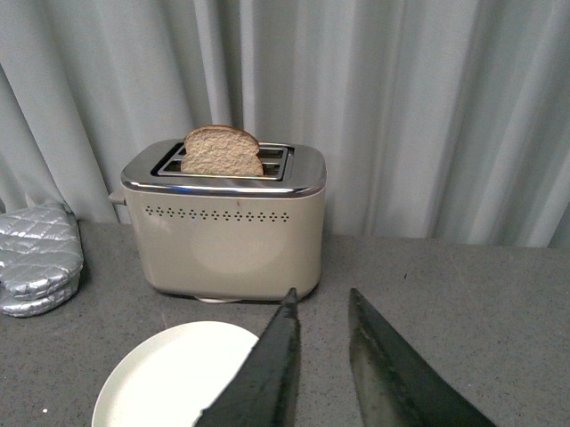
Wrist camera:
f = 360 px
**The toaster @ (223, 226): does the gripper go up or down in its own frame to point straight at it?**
down

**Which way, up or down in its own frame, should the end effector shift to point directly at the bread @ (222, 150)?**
down

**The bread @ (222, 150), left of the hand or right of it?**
left

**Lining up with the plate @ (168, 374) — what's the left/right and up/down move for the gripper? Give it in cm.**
left: 13.9 centimeters, then down: 28.0 centimeters

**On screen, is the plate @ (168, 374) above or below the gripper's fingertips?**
below

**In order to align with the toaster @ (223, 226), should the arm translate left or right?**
left

